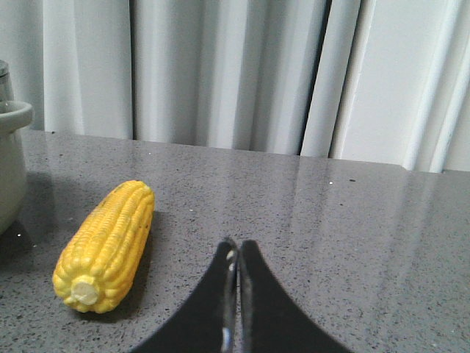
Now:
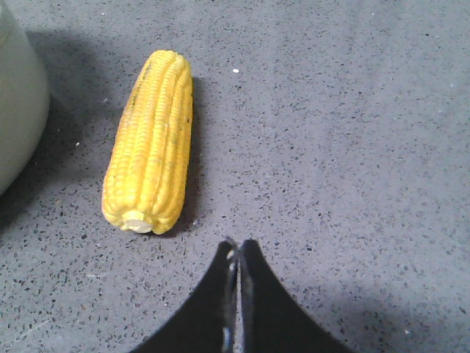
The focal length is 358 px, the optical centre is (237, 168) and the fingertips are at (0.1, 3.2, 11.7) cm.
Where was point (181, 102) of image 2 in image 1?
[143, 211]
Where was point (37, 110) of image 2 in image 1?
[9, 208]
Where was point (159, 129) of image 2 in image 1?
[123, 219]
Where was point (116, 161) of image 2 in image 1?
[79, 236]
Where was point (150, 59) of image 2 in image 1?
[122, 184]
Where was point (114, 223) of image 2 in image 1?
[60, 293]
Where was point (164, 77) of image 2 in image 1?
[132, 192]
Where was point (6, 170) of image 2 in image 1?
out of view
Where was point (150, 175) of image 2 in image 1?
[109, 245]
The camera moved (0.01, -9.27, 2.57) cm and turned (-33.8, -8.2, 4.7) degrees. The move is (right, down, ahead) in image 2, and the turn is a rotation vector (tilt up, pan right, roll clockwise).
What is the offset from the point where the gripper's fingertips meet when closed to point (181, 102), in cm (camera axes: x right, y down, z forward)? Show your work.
Match in image 1: (143, 211)
Lens distortion: small
Corrected for the turn = (143, 211) rotated by (33.8, 8.2, -4.7) degrees = (185, -6)
Shift in y = -6 - 102 = -108 px
Pixels from centre = -6 - 168 = -174 px
Depth = (focal length × move down - pixels from centre × move ahead) / shift = (358 × (-9.27) - (-174) × 2.57) / (-108) = (-3318.66 - (-447.18)) / (-108) = -2871.48 / (-108) = 26.6 cm
Right of the camera = (x - centre x) × depth / focal length = (181 - 237) × 26.6 / 358 = -4.2 cm
Down from the camera = (y - centre y) × depth / focal length = (102 - 168) × 26.6 / 358 = -4.9 cm
From the fingertips = (right, down, depth) - fingertips = (-4.2, -4.9, 26.6) - (0.1, 3.2, 11.7) = (-4.3, -8.1, 14.9) cm
Between the fingers? no
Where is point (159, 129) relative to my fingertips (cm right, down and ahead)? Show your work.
Match in image 1: (123, 219)
Lens distortion: small
Corrected for the turn = (123, 219) rotated by (33.8, 8.2, -4.7) degrees = (167, 6)
Shift in y = 6 - 129 = -123 px
Pixels from centre = 6 - 168 = -162 px
Depth = (focal length × move down - pixels from centre × move ahead) / shift = (358 × (-9.27) - (-162) × 2.57) / (-123) = (-3318.66 - (-416.34)) / (-123) = -2902.32 / (-123) = 23.6 cm
Right of the camera = (x - centre x) × depth / focal length = (159 - 237) × 23.6 / 358 = -5.1 cm
Down from the camera = (y - centre y) × depth / focal length = (129 - 168) × 23.6 / 358 = -2.6 cm
From the fingertips = (right, down, depth) - fingertips = (-5.1, -2.6, 23.6) - (0.1, 3.2, 11.7) = (-5.2, -5.8, 11.9) cm
Between the fingers? no
